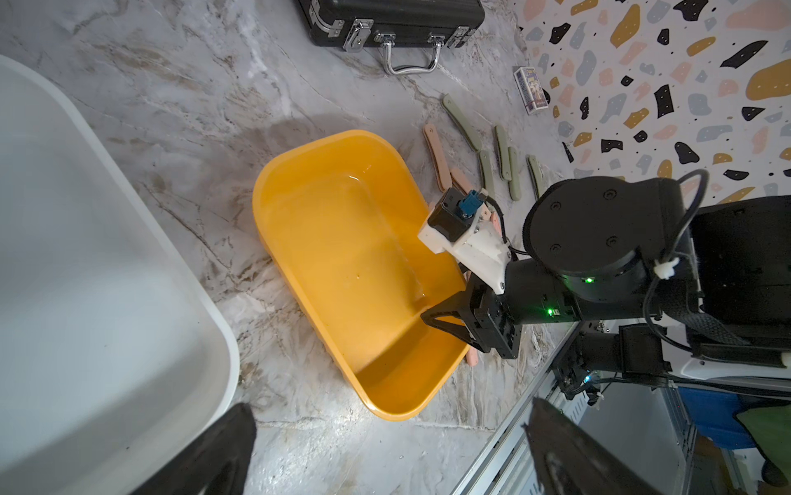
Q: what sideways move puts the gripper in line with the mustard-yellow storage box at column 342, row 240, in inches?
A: Left: 2.1 inches
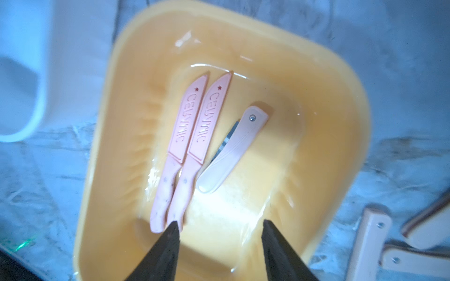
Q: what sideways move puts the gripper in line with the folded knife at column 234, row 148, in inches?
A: Right: 0.4 inches
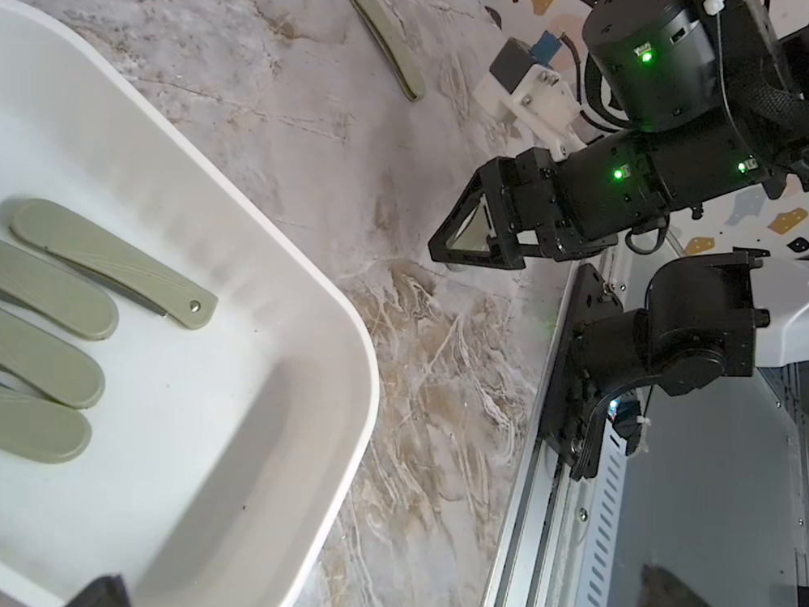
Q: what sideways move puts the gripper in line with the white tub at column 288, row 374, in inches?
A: Left: 2.1 inches
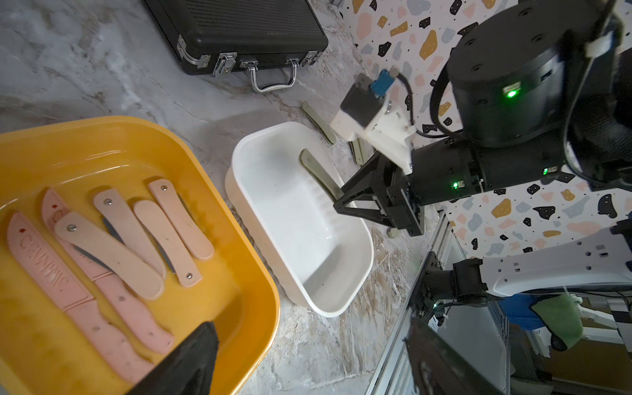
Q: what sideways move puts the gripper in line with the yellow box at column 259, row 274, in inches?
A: Left: 2.2 inches
